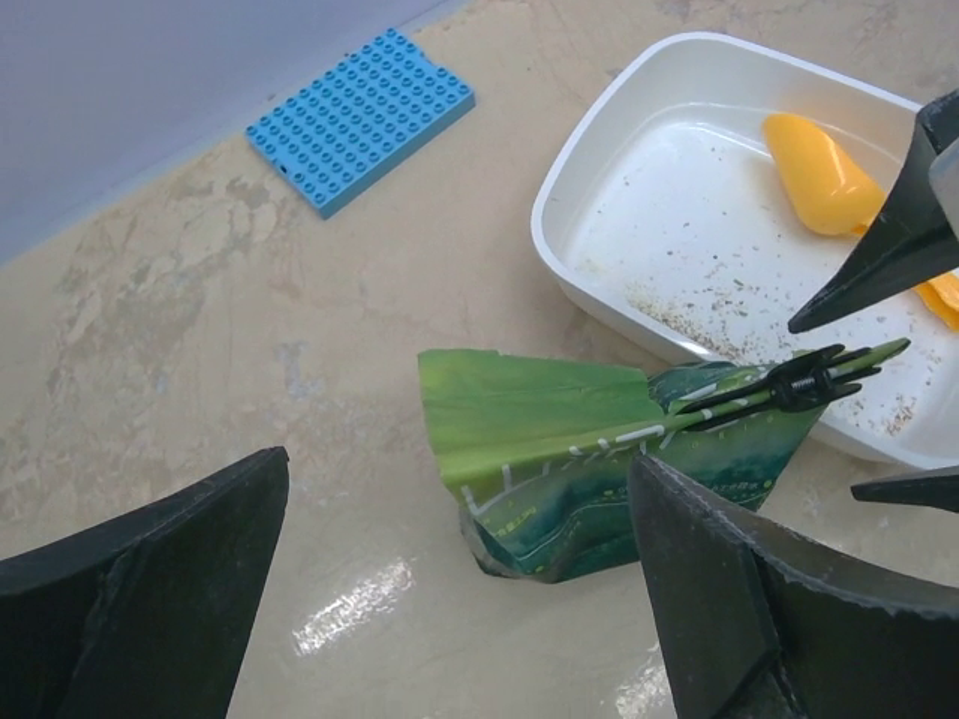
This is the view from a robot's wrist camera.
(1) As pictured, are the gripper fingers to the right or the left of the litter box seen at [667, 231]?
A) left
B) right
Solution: A
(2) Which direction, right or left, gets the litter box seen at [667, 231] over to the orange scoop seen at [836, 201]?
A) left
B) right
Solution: B
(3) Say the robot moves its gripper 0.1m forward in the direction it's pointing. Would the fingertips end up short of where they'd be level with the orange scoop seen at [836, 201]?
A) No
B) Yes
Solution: B
